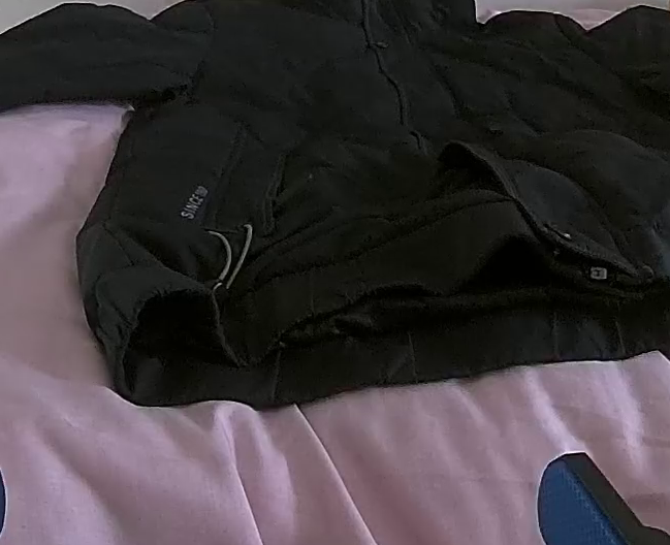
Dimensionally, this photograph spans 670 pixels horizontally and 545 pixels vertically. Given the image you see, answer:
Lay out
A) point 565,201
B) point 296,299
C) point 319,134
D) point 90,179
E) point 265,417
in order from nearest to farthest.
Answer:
point 265,417 < point 296,299 < point 565,201 < point 90,179 < point 319,134

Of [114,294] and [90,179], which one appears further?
[90,179]

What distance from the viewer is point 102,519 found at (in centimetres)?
17.6

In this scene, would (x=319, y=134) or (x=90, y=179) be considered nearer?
(x=90, y=179)

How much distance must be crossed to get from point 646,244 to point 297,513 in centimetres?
19.6

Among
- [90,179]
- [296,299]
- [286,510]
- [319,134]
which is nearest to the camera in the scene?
[286,510]

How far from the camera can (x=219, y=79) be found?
0.553 m

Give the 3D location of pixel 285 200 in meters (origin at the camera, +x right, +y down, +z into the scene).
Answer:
(-0.026, -0.038, 0.334)

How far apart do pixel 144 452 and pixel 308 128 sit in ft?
1.214

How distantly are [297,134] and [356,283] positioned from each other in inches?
10.84

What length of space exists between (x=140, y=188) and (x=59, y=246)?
2.19 inches

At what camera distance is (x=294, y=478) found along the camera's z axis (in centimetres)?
19.9

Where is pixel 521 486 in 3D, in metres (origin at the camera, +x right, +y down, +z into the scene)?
(0.065, 0.072, 0.201)

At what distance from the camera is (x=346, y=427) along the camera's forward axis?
0.714ft

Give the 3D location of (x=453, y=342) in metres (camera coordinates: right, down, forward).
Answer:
(0.048, 0.028, 0.249)

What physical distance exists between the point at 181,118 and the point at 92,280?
0.253 m

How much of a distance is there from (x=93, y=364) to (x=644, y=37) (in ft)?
2.221

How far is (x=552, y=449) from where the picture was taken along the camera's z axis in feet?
0.694

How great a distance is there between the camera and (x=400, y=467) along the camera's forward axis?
8.15 inches

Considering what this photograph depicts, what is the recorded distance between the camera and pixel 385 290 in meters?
0.251

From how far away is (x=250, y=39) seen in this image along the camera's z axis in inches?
24.48

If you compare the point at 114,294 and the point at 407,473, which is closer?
the point at 407,473

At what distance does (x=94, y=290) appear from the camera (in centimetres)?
23.7
